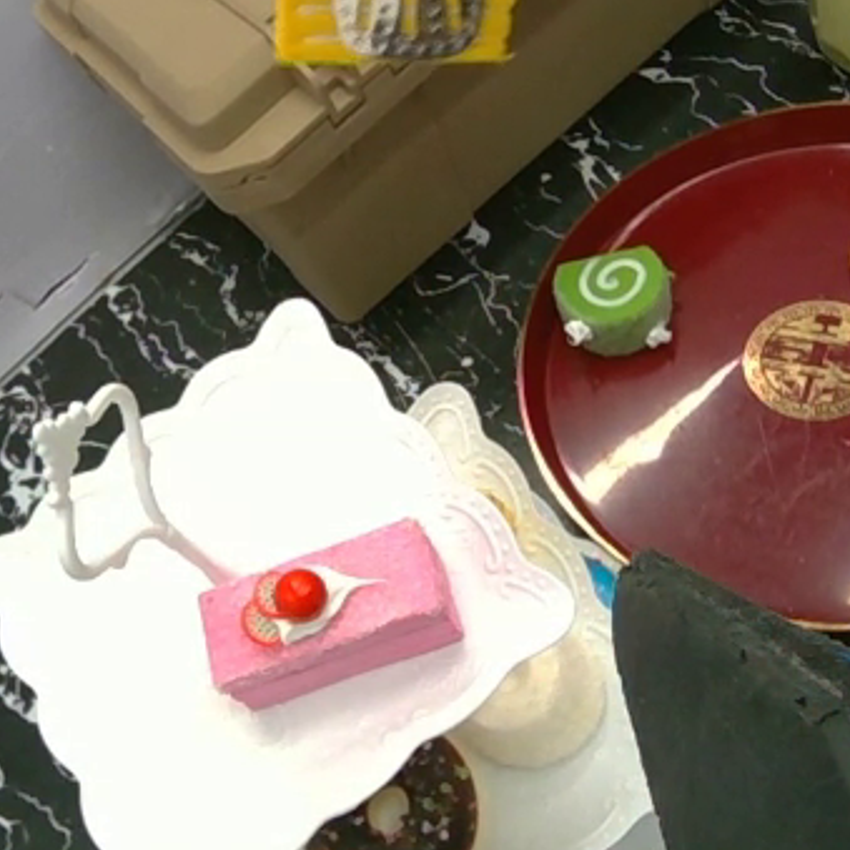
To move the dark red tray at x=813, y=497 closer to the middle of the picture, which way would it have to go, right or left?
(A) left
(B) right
A
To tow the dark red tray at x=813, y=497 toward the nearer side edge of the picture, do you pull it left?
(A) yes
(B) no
B
